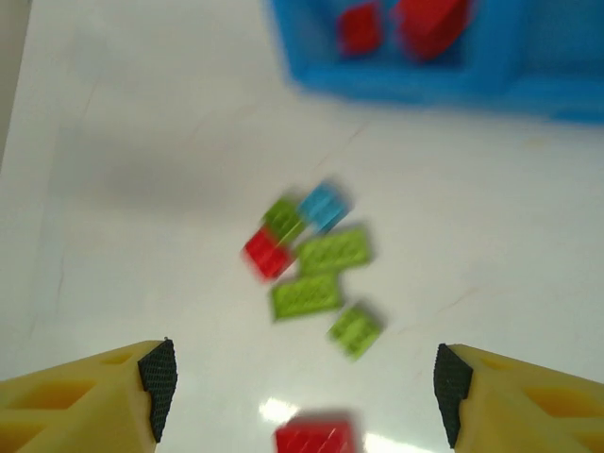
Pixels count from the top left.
In the image, the sideways direction toward the small green lego at pixel 338,250 for the gripper is right.
For the lime green lego at pixel 307,294 to end up where the small green lego at pixel 338,250 is, the camera-frame move is 1.0 inches right, 1.6 inches up and 0.3 inches back.
